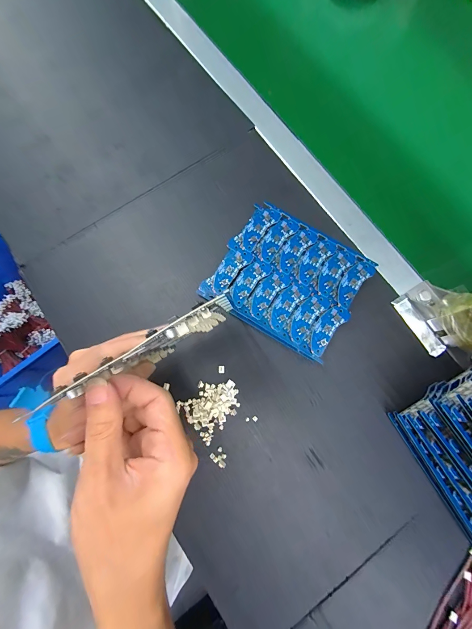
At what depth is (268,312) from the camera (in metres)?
0.328

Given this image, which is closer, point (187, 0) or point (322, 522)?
point (322, 522)

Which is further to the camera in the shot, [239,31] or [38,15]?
[239,31]

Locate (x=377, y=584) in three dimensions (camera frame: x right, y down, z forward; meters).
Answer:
(0.141, 0.271, 0.285)

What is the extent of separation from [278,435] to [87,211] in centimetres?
36.7

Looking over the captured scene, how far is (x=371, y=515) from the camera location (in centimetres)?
29.6

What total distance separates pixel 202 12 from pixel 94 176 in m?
1.216

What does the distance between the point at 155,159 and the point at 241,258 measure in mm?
189

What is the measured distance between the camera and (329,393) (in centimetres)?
32.6

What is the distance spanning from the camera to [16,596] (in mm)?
220

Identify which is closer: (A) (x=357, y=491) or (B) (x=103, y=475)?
(B) (x=103, y=475)

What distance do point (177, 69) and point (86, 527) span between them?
1.843 feet

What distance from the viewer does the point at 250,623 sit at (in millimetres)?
276

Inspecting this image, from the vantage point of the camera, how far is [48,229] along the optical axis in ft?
1.220

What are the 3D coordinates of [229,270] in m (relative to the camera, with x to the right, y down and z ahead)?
(-0.008, -0.052, 0.336)

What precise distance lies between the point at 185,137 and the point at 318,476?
17.93 inches

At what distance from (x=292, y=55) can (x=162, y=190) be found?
0.813 metres

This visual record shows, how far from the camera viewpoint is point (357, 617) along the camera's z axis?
27.9cm

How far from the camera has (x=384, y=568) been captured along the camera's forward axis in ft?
0.940

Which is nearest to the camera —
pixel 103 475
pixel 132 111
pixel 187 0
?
pixel 103 475

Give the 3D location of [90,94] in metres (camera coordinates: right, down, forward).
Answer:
(-0.217, -0.326, 0.422)

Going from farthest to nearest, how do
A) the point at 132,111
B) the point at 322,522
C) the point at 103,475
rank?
1. the point at 132,111
2. the point at 322,522
3. the point at 103,475

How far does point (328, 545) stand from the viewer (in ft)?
0.953
